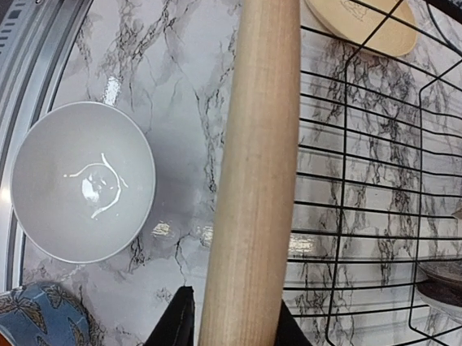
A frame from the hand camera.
To tow the grey reindeer plate at (429, 291) closer to the centre of the photo, which side of it should the rope be tied to, right or left?
Left.

In the camera's view, shifting the gripper which way, right or left, would widen the sideways gap to the patterned mug?
Right.

Would packing the patterned mug away shrink the tally of items right of the gripper in the camera's view?
No.

